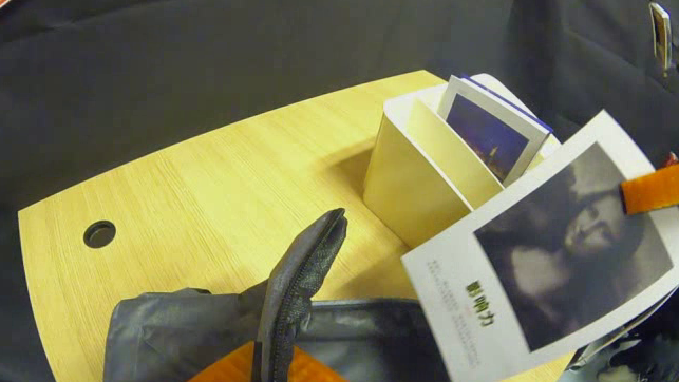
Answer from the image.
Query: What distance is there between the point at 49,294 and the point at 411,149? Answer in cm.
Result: 56.6 cm.
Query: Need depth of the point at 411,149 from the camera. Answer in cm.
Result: 43.6 cm.
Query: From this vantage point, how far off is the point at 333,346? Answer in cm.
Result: 35.3 cm.
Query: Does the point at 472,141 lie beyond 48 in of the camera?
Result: No.
